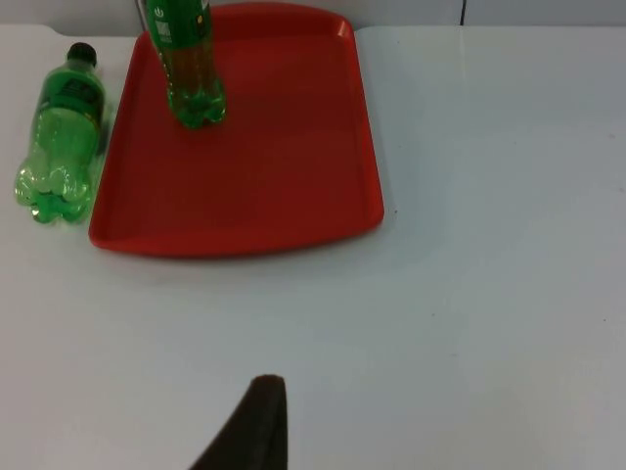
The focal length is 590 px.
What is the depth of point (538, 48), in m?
0.68
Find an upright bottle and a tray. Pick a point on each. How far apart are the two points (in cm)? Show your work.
Upright bottle: at (191, 60), depth ≈ 55.3 cm
Tray: at (273, 165), depth ≈ 57.1 cm
Gap in the image plane ≈ 12.0 cm
Depth gap = 57.1 − 55.3 = 1.8 cm
Straight-line distance = √(gap in the image plane² + depth gap²) = √(12.0² + 1.8²) = 12.1 cm
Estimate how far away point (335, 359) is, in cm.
43.5
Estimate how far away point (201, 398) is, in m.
0.42
